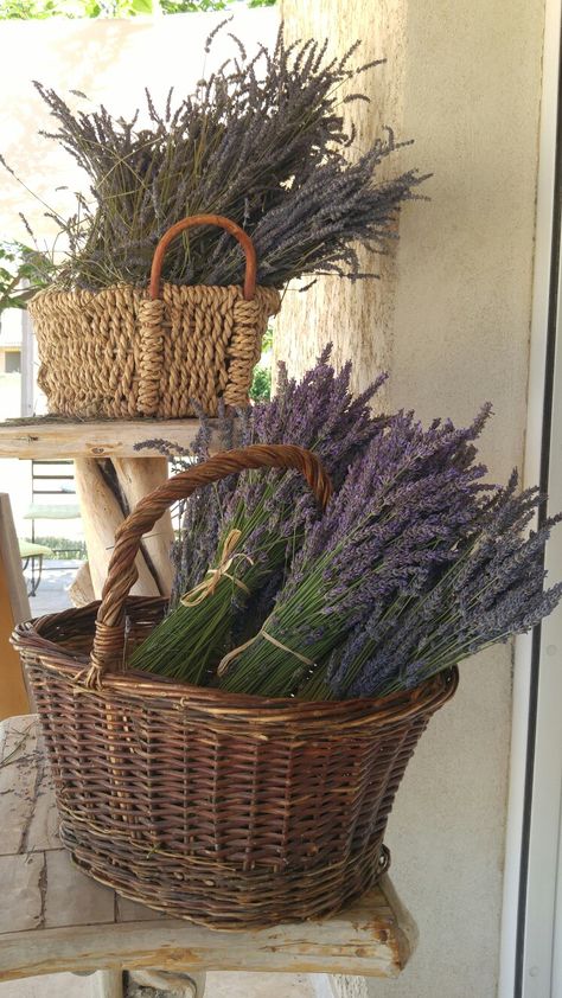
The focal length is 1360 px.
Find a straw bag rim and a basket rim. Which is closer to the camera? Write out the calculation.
Straw bag rim: pixel (136, 288), depth ≈ 181.0 cm
Basket rim: pixel (215, 696), depth ≈ 129.6 cm
Depths: 129.6 < 181.0
Closer: basket rim
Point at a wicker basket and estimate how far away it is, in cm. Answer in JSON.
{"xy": [214, 759], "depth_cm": 132.6}
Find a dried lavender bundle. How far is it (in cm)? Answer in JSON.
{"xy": [231, 173], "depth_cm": 185.1}
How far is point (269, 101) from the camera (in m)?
1.921
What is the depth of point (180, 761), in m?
1.338
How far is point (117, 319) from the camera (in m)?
1.815
